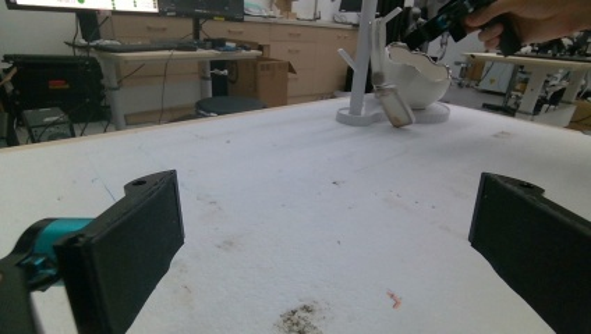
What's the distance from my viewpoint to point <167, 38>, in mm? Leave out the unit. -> 2300
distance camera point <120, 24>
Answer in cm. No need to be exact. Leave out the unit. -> 208
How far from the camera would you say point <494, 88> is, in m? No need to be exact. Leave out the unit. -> 4.29
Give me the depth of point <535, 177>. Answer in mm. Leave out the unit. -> 334
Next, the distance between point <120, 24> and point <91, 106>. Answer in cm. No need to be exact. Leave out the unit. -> 65
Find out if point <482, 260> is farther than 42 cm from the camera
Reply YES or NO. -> NO.
